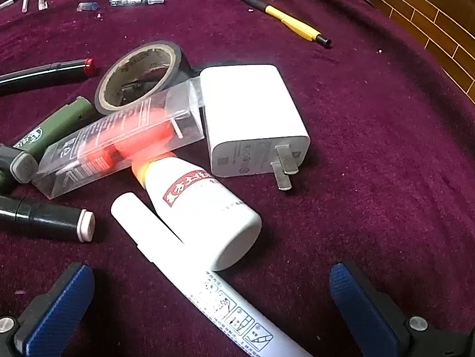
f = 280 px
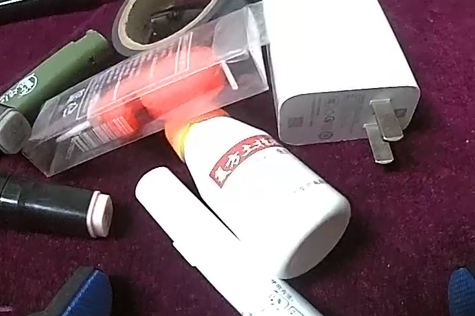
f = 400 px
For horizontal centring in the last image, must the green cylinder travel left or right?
Right
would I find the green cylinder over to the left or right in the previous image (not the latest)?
Left
